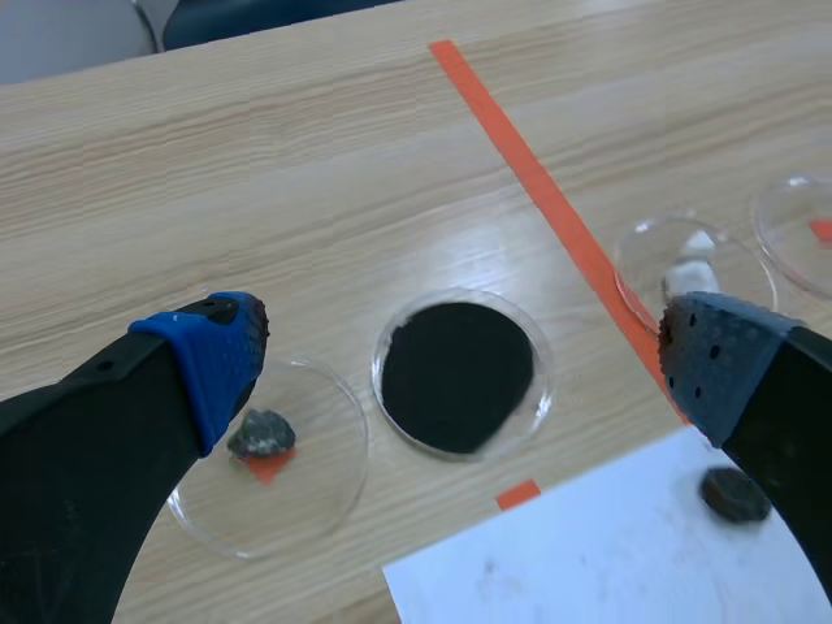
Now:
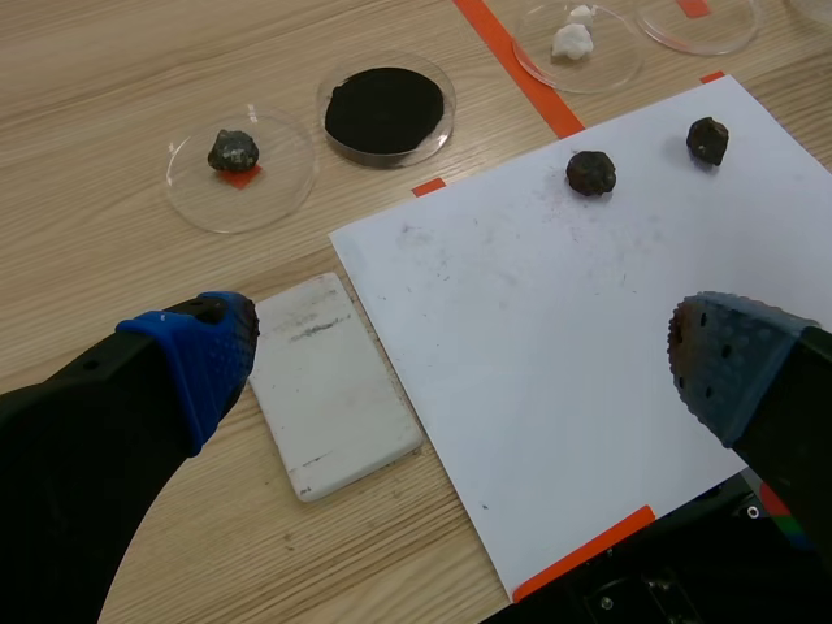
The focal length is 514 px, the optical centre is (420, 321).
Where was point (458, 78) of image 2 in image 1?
[550, 322]
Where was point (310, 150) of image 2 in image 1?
[361, 423]
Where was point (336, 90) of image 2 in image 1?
[396, 333]
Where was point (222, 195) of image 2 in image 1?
[240, 493]
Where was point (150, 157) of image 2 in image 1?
hidden
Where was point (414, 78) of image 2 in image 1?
[495, 320]
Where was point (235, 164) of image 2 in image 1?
[263, 455]
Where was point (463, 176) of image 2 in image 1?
[563, 477]
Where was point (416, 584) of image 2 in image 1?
out of view
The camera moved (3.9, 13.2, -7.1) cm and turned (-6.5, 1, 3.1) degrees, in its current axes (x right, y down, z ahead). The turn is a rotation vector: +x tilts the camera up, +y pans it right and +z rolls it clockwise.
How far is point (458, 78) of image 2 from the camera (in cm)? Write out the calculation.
Same point in image 1: (550, 322)
Lens distortion: small
Corrected for the turn = (550, 322) rotated by (6.5, -1, -3.1) degrees = (540, 257)
Disparity in y = 257 − 78 = 179 px
Pixels from centre = 257 − 321 = -64 px
Depth = (focal length × move down − pixels from centre × move ahead) ÷ disparity = (514 × 13.2 − (-64) × (-7.1)) ÷ 179 = (6784.8 − 454.4) ÷ 179 = 6330.4 ÷ 179 = 35.4 cm
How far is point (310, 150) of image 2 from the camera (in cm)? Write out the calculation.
Same point in image 1: (361, 423)
Lens distortion: small
Corrected for the turn = (361, 423) rotated by (6.5, -1, -3.1) degrees = (357, 367)
Disparity in y = 367 − 150 = 217 px
Pixels from centre = 367 − 321 = 46 px
Depth = (focal length × move down − pixels from centre × move ahead) ÷ disparity = (514 × 13.2 − 46 × (-7.1)) ÷ 217 = (6784.8 − (-326.6)) ÷ 217 = 7111.4 ÷ 217 = 32.8 cm
